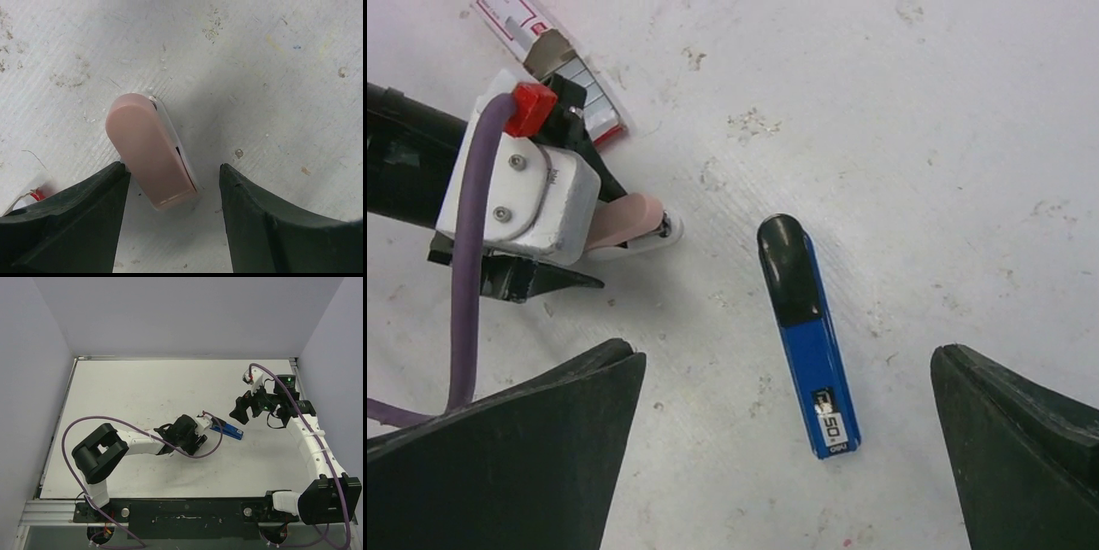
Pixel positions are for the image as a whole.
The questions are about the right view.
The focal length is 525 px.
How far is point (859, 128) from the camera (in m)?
0.369
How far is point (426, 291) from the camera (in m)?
0.368
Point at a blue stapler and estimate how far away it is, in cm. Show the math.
Location: (810, 342)
Edges: (776, 215), (840, 453)
Apparent span = √((840 - 776)² + (453 - 215)²) = 246 px
Real span ≈ 14.3 cm
Depth = focal length × real span / apparent span = 525 × 14.3 / 246 = 30.5 cm
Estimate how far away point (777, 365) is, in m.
0.347
